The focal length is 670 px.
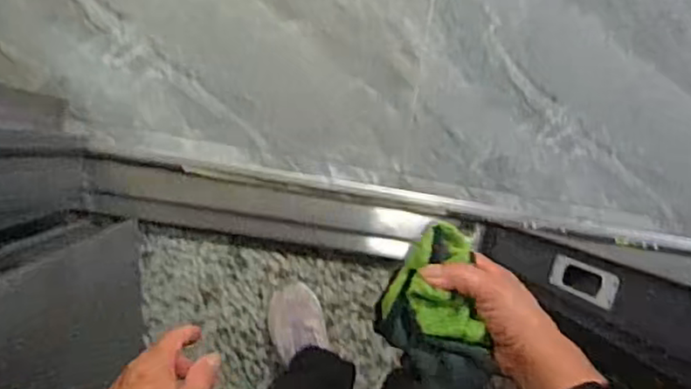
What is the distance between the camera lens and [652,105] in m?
1.272

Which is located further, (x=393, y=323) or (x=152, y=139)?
(x=152, y=139)

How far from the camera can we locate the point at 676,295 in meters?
0.659

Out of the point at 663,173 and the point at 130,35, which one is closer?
the point at 130,35

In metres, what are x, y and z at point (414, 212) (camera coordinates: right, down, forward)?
(0.124, 0.033, 1.192)

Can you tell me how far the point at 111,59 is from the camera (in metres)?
1.158

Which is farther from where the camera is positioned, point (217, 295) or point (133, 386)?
point (217, 295)

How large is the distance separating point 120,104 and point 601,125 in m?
0.868

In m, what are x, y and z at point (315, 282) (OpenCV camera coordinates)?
(-0.054, 0.163, 1.233)

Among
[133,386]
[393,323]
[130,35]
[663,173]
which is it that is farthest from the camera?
[663,173]

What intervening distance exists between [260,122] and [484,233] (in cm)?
45.5

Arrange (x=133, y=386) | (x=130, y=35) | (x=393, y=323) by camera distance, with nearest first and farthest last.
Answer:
1. (x=133, y=386)
2. (x=393, y=323)
3. (x=130, y=35)

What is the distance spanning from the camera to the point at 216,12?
1177mm

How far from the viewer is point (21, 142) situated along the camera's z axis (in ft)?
2.841

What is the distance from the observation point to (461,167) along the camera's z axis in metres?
1.238

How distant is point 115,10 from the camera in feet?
3.815

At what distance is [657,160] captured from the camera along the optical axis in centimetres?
128.5

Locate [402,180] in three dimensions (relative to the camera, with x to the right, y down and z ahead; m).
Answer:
(0.105, -0.025, 1.232)

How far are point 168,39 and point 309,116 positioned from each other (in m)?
0.277

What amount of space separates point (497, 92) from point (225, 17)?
19.94 inches

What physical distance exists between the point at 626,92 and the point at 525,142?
0.214 meters

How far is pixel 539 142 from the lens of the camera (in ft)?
4.093

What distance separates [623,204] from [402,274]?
865 millimetres
